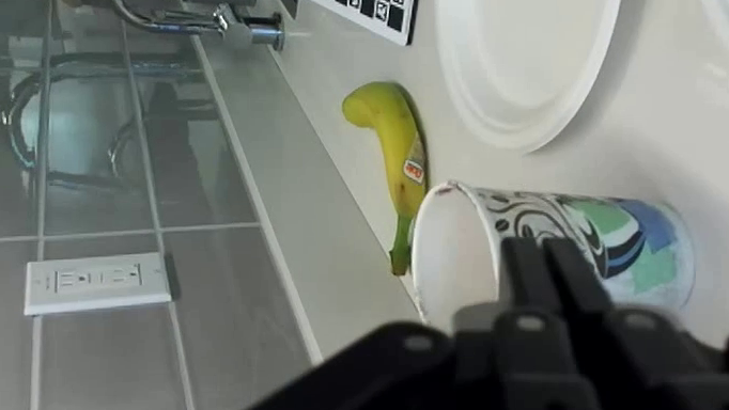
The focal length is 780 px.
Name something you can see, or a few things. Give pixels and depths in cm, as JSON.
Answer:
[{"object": "patterned paper cup", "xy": [624, 245], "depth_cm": 34.3}, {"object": "banana", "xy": [397, 138], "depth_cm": 63.8}]

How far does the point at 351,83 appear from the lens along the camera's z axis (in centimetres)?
82.0

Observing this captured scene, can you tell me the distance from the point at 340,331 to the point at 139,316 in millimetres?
162

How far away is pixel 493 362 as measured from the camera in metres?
0.121

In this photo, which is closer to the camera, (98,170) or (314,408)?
(314,408)

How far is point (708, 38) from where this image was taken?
350 mm

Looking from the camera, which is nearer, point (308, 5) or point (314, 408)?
point (314, 408)

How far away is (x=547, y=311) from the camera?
0.425 ft

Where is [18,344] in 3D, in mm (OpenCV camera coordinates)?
(-259, 105, 597)

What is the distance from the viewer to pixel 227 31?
1.063 meters

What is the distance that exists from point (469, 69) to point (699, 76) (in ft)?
0.701

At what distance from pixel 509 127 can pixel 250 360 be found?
10.65 inches

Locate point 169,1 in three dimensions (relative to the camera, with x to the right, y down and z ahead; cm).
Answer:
(-29.2, -30.6, 119.4)

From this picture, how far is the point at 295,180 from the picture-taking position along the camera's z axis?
844 millimetres

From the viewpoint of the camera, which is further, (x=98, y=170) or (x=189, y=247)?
(x=98, y=170)

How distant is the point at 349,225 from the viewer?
0.776 meters

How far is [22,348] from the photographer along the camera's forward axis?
596mm

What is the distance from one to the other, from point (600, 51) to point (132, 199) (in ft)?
1.741
